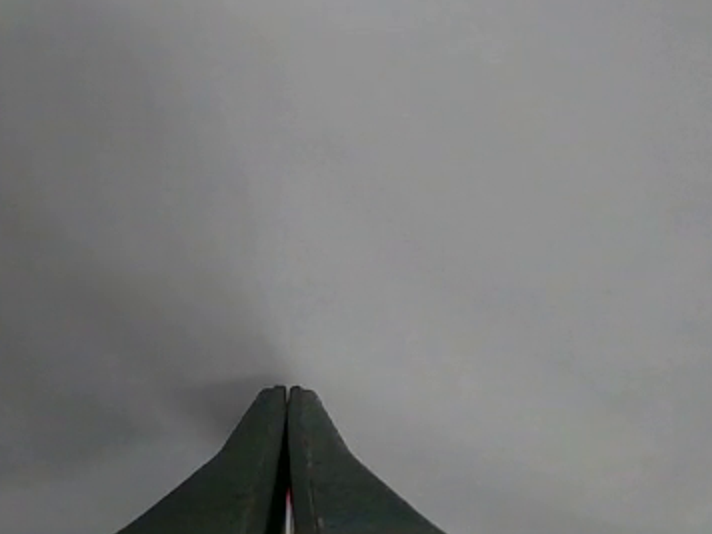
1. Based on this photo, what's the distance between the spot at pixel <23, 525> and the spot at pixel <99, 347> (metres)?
Straight line: 0.037 metres.
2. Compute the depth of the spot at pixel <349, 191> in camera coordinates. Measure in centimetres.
Maybe 15.9 centimetres.
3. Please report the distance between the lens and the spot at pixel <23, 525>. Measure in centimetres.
14.1 centimetres from the camera.
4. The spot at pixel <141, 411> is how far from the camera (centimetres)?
Somewhere near 14.7 centimetres.
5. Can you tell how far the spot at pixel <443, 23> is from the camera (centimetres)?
Roughly 16.4 centimetres.
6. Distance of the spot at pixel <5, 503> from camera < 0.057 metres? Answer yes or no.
no
